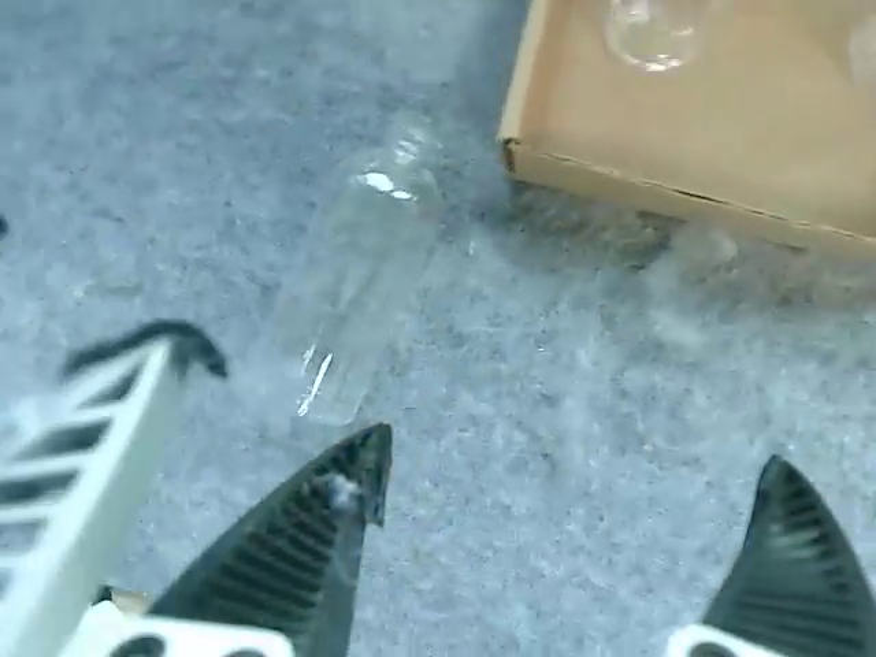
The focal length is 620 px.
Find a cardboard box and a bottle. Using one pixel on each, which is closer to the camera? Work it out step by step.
Cardboard box: at (749, 140), depth: about 21.4 cm
Bottle: at (353, 279), depth: about 23.9 cm
Comparison: 21.4 < 23.9
Closer to the camera: cardboard box
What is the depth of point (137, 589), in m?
0.252
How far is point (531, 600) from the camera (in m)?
0.226
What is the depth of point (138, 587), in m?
0.252
